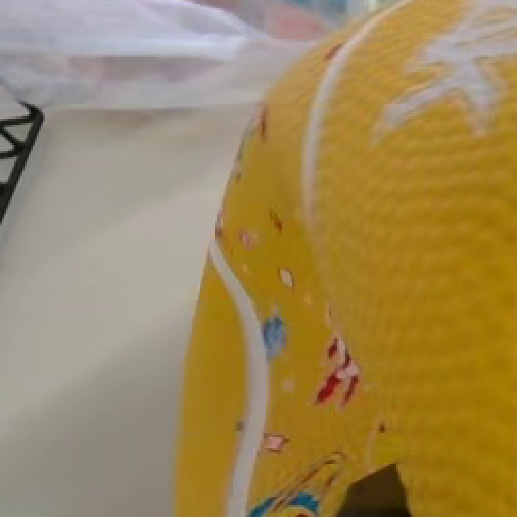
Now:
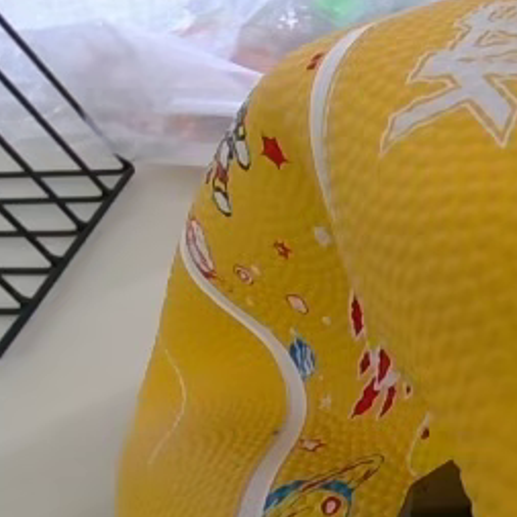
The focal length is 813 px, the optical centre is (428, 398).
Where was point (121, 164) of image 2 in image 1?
[28, 111]
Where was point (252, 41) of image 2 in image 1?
out of view
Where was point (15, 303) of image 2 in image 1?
out of view
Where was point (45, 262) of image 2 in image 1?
out of view
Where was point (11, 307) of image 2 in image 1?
out of view
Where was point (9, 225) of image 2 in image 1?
out of view
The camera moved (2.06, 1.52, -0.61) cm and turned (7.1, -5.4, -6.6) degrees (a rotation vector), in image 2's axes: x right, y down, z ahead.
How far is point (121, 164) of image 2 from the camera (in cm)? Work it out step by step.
Match in image 1: (28, 111)
Lens distortion: too large to triangulate
Depth by eye ≈ 40.2 cm
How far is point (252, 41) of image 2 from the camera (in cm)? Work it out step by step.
Match in image 1: out of view, so can't triangulate
Depth by eye ≈ 44.8 cm
